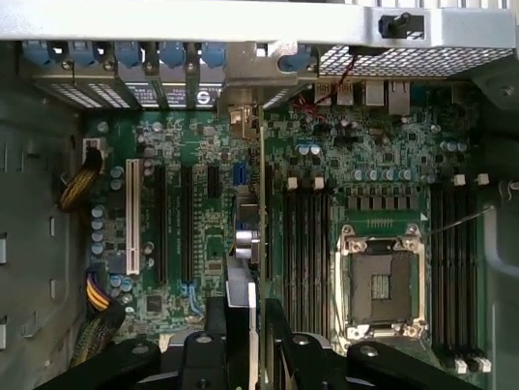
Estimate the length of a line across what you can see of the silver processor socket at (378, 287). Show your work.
True span: about 7.6 cm
Edges: (334, 288), (424, 287)
Apparent span = sqrt((424 - 334)^2 + (288 - 287)^2) = 90 px
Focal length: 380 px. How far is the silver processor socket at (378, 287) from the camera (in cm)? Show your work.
Depth = focal length * true span / apparent span = 380 * 7.6 / 90 = 32.1 cm
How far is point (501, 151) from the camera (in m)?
0.295
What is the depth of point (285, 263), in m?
0.299
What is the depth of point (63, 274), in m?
0.254
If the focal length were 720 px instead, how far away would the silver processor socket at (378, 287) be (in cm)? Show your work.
Depth = focal length * true span / apparent span = 720 * 7.6 / 90 = 60.8 cm
